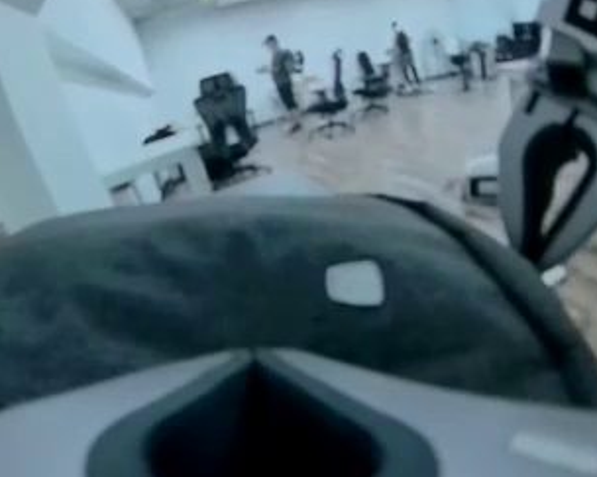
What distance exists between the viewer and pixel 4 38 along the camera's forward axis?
1.528 ft

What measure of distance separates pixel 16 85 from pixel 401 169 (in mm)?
2349

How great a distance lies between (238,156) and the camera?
2776 mm

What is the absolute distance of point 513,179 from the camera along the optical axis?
175 mm

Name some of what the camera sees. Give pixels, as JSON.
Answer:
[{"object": "bag", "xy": [209, 271]}]

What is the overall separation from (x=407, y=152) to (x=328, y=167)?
712 millimetres

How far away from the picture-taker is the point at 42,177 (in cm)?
60.8

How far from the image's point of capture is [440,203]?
5.757 feet

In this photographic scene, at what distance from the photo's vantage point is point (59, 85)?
0.788 m

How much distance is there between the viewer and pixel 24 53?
22.33 inches

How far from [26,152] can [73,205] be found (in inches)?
8.88

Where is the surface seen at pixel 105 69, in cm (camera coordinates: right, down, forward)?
(-151.1, -134.4, 180.6)

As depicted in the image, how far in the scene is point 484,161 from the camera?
5.046 feet

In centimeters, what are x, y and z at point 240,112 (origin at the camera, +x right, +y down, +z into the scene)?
(-51.1, -115.5, 251.7)
